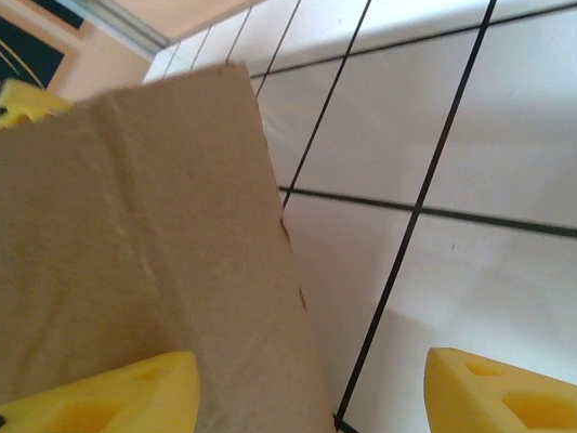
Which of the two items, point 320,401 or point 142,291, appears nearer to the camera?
point 142,291

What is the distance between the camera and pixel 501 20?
0.20m

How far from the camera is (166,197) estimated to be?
0.301ft

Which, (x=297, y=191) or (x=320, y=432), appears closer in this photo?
(x=320, y=432)

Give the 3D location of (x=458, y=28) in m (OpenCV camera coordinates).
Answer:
(0.089, -0.098, 0.219)

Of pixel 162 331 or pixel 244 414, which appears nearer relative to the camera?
pixel 162 331

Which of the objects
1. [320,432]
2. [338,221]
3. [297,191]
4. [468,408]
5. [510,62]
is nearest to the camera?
[468,408]

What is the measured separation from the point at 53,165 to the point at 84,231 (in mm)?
13

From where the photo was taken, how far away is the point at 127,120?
0.08 m

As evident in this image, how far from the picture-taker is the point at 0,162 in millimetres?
74

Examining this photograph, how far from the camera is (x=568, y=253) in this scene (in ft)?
0.46

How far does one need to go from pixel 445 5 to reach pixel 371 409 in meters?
0.21

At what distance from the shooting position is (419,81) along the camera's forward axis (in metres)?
0.23

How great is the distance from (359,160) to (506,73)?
8.3 cm

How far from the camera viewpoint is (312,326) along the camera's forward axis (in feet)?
0.71

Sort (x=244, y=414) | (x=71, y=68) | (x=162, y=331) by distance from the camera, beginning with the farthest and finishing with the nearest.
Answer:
(x=71, y=68) → (x=244, y=414) → (x=162, y=331)

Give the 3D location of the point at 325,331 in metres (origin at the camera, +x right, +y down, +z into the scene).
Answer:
(0.018, 0.056, 0.208)

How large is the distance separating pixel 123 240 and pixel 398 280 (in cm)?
13.4

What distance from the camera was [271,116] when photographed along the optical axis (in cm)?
33.2

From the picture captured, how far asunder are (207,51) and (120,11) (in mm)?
285

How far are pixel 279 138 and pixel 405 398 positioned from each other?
201mm

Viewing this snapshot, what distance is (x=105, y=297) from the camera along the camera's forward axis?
8.5cm

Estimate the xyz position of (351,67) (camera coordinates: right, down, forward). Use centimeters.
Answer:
(4.1, -9.7, 27.8)
